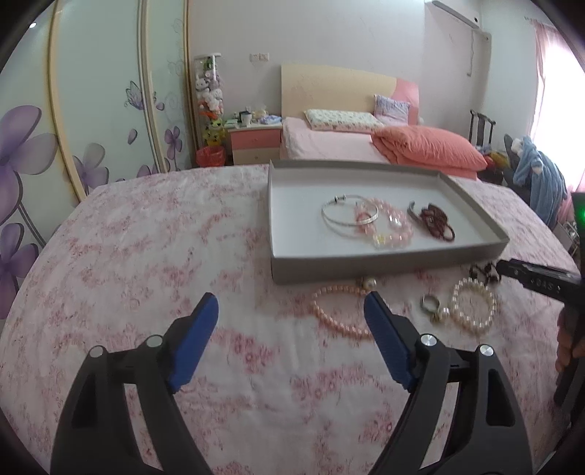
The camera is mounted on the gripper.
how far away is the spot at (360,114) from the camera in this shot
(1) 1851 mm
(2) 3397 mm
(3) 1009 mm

1

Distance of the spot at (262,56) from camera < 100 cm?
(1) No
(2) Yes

1

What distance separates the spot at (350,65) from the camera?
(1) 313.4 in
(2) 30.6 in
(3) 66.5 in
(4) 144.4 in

3

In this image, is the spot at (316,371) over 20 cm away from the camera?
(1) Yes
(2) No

2

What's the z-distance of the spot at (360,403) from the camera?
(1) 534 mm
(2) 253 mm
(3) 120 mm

3

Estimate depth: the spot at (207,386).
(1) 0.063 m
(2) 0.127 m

2

